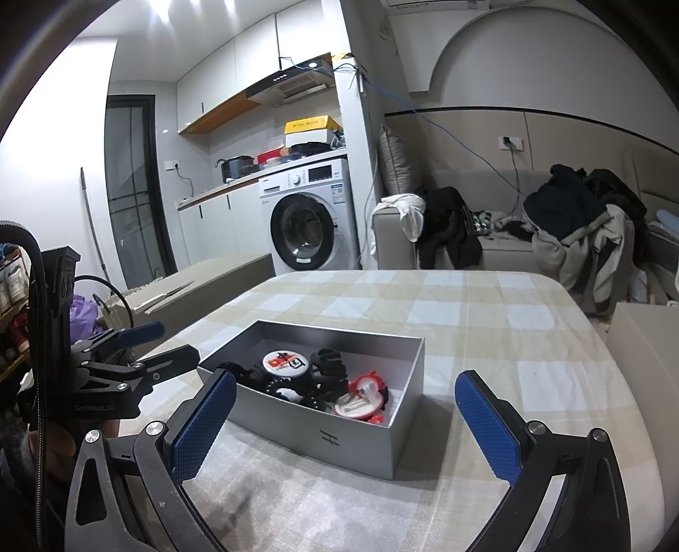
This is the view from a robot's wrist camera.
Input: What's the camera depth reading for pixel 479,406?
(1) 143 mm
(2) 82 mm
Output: 2
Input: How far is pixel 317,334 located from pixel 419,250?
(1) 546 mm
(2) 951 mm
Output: 2
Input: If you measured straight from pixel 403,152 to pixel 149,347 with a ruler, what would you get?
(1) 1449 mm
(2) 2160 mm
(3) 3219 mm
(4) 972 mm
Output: 1
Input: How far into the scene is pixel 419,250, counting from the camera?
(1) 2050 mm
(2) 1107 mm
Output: 2
